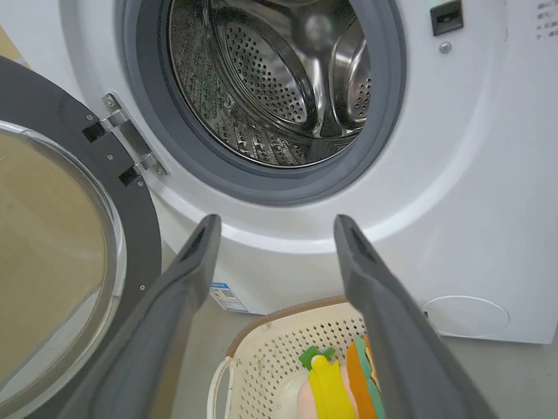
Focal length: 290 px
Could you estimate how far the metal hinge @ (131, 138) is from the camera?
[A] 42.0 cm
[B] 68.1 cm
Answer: [A]
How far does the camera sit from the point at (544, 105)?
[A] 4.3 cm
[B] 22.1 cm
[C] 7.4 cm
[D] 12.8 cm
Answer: [B]
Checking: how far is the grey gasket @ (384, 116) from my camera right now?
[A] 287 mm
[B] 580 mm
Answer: [A]
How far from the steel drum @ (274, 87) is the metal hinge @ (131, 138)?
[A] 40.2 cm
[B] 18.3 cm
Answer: [A]
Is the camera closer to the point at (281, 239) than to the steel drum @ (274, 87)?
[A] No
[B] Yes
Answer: [B]
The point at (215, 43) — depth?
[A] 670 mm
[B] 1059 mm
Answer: [A]
